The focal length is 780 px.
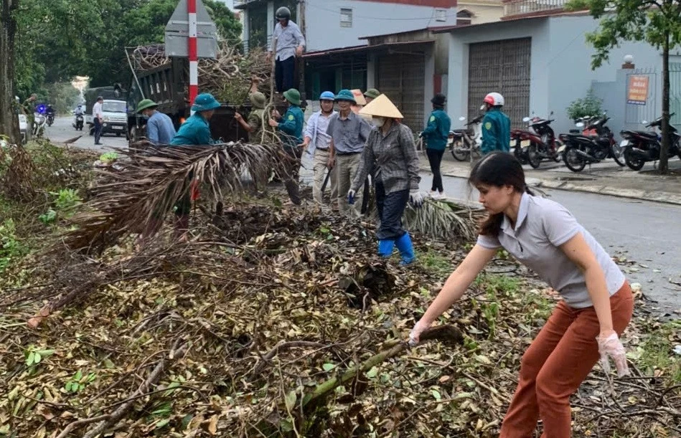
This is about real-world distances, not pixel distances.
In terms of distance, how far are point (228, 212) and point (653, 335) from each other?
384 cm

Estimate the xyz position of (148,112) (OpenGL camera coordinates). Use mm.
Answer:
(-2555, 1416, -10336)

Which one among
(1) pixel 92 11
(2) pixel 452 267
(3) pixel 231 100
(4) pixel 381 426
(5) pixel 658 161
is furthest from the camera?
(1) pixel 92 11

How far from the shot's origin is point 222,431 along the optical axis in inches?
139

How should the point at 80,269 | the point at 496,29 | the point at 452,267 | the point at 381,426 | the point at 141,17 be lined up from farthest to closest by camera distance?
the point at 141,17
the point at 496,29
the point at 452,267
the point at 80,269
the point at 381,426

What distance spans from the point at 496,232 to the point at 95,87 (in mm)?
43035

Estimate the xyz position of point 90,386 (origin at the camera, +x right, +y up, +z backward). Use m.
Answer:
(-1.33, -0.89, -4.12)

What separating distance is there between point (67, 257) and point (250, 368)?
2.36m

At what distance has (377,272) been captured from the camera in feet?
18.2

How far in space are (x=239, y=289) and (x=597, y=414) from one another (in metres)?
2.37

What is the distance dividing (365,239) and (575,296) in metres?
4.27

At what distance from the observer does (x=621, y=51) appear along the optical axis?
1983cm

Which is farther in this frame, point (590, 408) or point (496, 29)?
point (496, 29)

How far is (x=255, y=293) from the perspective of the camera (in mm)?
5043

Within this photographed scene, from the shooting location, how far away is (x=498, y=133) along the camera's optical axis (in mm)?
9367

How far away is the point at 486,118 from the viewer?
370 inches

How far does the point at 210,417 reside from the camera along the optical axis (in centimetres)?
369

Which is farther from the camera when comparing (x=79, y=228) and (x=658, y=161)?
(x=658, y=161)

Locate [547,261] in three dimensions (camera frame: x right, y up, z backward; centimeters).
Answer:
(88, -18, -331)

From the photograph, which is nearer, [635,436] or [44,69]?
[635,436]

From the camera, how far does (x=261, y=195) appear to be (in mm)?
7164

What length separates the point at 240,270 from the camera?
5.30 m

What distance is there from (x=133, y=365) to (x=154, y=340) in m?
0.33
